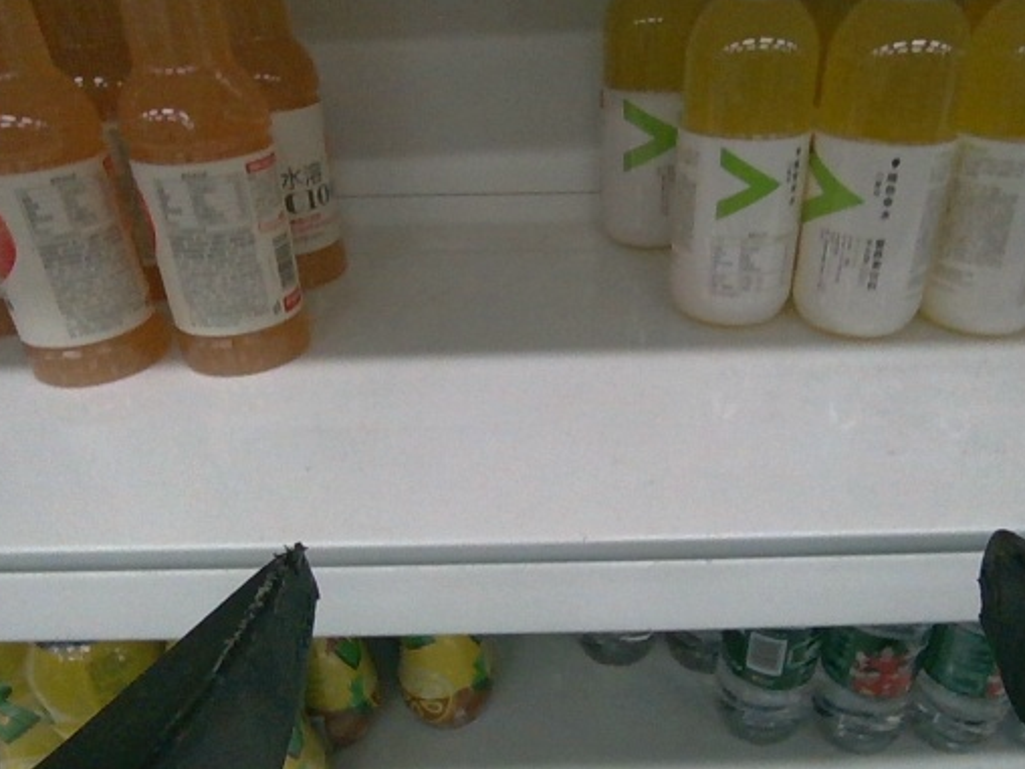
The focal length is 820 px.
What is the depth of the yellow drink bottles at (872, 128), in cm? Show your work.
Real size ≈ 6.1 cm
Opposite edges: (816, 121), (952, 140)
Apparent size = √((952 - 816)² + (140 - 121)²) = 137 px
Depth = focal length × real size / apparent size = 820 × 6.1 / 137 = 36.5 cm
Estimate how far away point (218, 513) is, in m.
0.311
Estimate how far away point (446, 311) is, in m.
0.463
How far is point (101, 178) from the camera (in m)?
0.360
